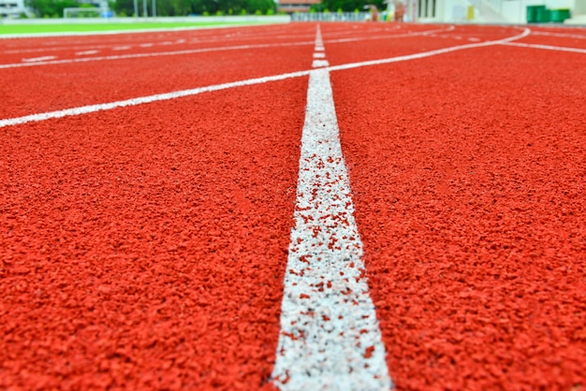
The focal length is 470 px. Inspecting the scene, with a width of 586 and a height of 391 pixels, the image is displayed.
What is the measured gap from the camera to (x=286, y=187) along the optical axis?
1996 millimetres

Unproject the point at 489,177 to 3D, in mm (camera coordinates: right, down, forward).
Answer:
(855, -80, 2062)

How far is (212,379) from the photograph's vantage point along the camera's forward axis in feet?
3.21

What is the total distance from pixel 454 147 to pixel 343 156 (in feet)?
1.97

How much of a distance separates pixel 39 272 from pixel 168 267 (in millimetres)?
371

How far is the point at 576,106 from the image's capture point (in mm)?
3408

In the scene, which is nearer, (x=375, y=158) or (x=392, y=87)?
(x=375, y=158)

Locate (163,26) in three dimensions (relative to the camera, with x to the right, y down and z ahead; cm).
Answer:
(-860, -1121, 3138)

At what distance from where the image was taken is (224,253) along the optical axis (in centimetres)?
146

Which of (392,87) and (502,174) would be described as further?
(392,87)

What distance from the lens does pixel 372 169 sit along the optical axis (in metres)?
2.19

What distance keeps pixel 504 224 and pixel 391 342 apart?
31.3 inches

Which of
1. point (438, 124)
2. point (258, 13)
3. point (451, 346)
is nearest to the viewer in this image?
point (451, 346)

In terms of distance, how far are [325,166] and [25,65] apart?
18.4 feet

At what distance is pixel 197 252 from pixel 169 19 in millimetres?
58251

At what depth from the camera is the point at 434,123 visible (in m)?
2.99

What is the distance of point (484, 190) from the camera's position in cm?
192

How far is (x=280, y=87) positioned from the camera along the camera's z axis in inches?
171

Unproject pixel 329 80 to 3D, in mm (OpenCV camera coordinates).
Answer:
(369, -1143, 4715)

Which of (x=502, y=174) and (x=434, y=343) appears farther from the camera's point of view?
(x=502, y=174)

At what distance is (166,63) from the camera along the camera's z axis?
254 inches

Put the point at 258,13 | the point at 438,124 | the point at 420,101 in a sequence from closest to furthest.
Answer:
the point at 438,124, the point at 420,101, the point at 258,13

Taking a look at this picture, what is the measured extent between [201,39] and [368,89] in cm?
978
